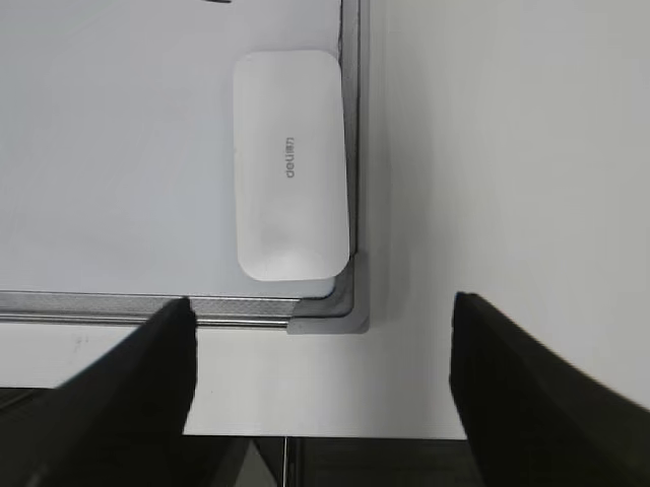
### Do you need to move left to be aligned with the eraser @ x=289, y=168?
Yes

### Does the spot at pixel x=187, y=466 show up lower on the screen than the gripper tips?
Yes

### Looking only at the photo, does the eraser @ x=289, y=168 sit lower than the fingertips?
No

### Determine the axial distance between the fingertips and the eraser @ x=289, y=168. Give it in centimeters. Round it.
18 cm

